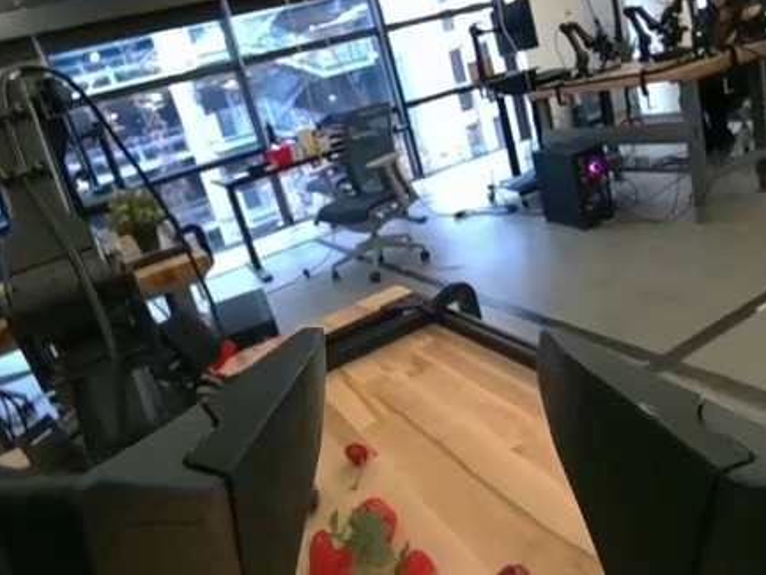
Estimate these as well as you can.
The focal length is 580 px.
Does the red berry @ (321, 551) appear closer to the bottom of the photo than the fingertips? Yes.
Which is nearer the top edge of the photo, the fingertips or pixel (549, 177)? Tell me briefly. Pixel (549, 177) is closer to the top edge than the fingertips.
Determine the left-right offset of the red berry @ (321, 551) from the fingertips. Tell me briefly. 6.1 centimeters to the left, more or less.
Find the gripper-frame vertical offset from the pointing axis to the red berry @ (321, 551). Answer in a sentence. Moving 28.4 centimeters down aligns it.
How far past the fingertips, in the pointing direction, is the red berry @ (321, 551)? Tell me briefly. Estimated 20.8 centimeters.
